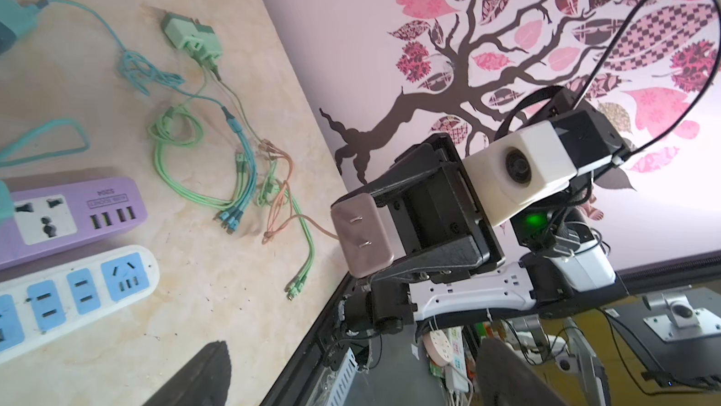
If you covered the left half of this photo with your hand, would most of the purple power strip seen at (65, 216) still be visible?

no

Sweeping upward from the bottom border of the picture, would the plug seen at (7, 26) be reached after the purple power strip seen at (65, 216)?

yes

Suppose the plug seen at (7, 26) gets flicked horizontally so it leaves the picture as soon as possible. Does it go left or right?

left

